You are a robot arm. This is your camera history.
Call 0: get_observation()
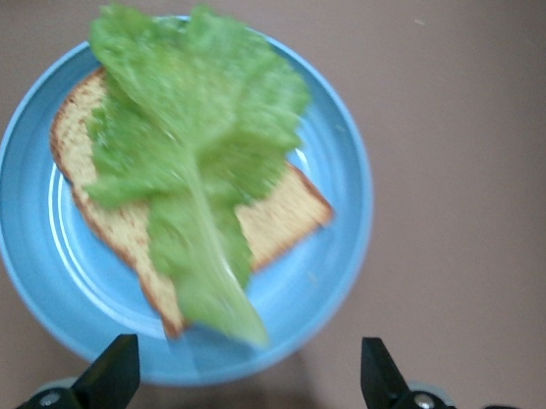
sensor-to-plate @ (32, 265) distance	19.1 cm
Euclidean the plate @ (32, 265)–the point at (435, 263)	24.1 cm
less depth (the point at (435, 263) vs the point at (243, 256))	the point at (243, 256)
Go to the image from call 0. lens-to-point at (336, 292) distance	21.6 cm
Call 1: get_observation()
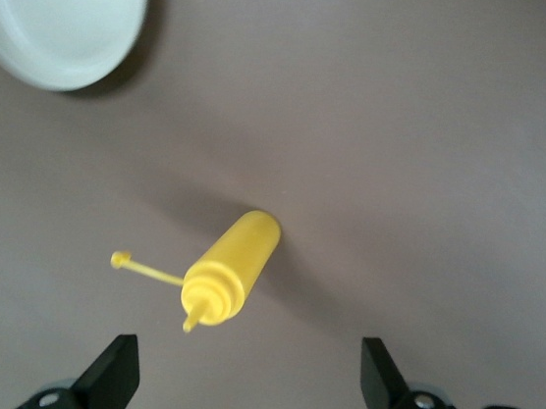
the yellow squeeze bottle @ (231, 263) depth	27.3 cm
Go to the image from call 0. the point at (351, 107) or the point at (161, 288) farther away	the point at (351, 107)
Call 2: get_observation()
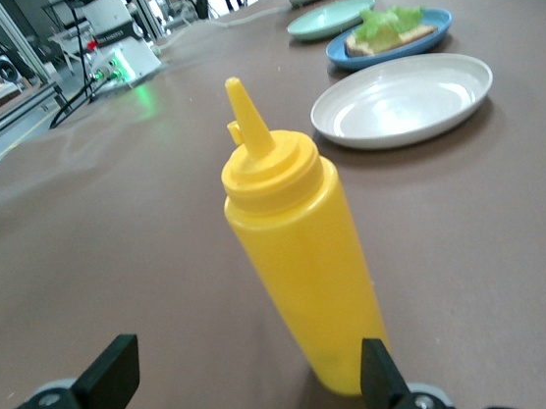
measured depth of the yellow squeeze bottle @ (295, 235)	13.2 cm
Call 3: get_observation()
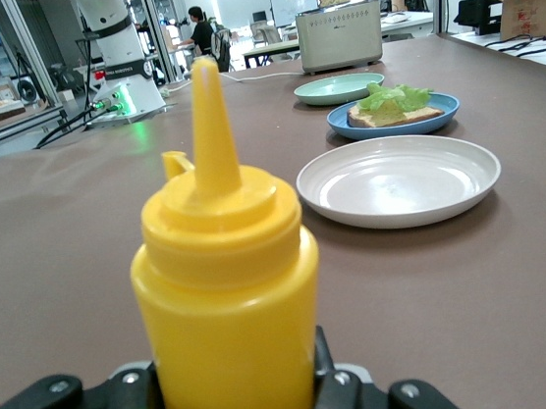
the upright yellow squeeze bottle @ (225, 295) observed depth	8.5 cm
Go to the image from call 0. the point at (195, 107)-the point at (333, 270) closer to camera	the point at (195, 107)
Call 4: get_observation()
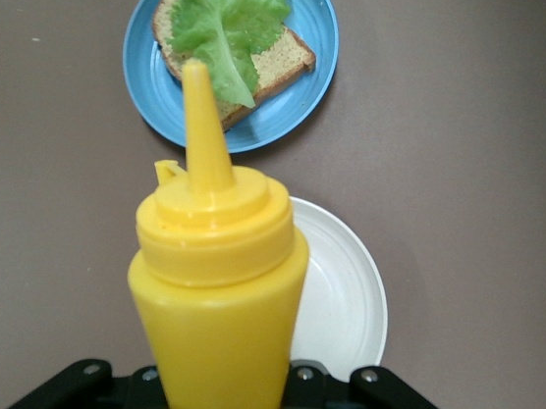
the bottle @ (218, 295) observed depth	7.5 cm
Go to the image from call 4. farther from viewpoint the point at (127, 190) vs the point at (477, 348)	the point at (127, 190)
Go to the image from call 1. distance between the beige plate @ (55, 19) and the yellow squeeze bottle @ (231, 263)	32.4 cm
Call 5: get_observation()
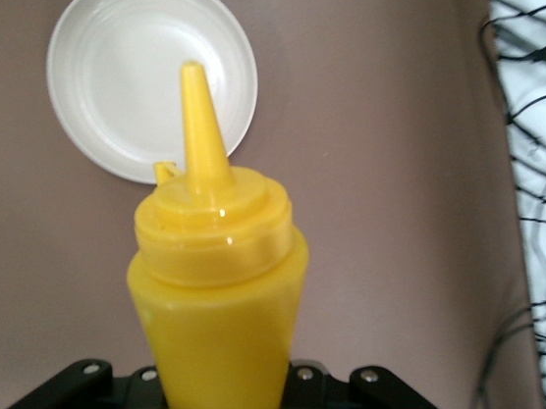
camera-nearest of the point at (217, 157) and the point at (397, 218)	the point at (217, 157)
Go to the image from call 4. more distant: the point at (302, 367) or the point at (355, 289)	the point at (355, 289)
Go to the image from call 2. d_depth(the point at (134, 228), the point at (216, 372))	19.0 cm
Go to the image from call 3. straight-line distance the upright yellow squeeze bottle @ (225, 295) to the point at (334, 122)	57.4 cm
